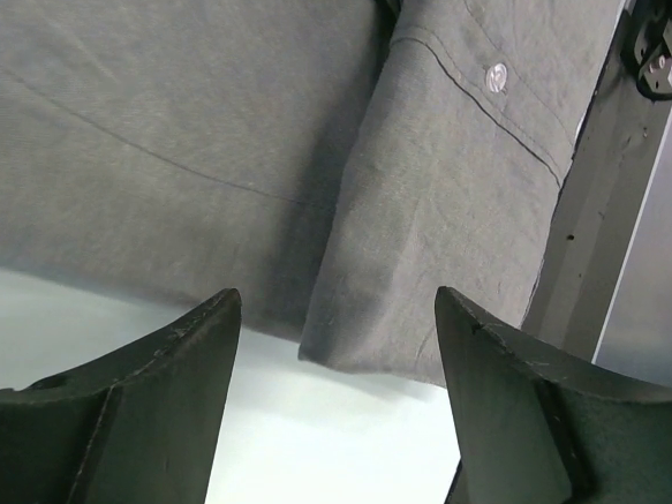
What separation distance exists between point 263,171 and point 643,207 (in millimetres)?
376

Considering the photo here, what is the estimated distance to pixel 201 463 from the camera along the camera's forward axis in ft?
0.363

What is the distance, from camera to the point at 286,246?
0.189 metres

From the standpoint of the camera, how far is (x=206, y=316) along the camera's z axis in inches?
4.63

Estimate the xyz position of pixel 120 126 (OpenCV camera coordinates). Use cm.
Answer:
(-7.1, -4.2, 14.9)

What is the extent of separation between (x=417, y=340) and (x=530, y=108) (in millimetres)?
121

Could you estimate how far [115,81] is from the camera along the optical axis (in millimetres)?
147

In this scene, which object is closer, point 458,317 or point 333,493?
point 458,317

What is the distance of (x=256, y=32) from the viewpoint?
174 millimetres

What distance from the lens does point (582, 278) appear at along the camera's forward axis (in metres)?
0.349

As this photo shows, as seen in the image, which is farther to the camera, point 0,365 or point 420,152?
point 420,152

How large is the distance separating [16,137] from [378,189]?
0.113 meters

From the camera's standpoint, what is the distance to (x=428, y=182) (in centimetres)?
17.2

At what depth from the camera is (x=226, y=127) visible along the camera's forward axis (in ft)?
0.558

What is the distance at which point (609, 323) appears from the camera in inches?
15.12

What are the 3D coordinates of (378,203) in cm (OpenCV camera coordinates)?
(1.5, -1.8, 16.0)

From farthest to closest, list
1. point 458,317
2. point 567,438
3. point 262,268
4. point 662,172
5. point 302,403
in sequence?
point 662,172, point 302,403, point 262,268, point 458,317, point 567,438

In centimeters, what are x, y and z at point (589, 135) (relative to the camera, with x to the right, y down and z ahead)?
(19.1, -8.8, 33.5)

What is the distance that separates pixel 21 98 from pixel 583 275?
14.38 inches

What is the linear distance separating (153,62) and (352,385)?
0.542ft

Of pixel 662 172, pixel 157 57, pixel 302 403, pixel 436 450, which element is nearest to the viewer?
pixel 157 57

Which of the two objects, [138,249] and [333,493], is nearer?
[138,249]

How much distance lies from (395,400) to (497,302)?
8.1 cm
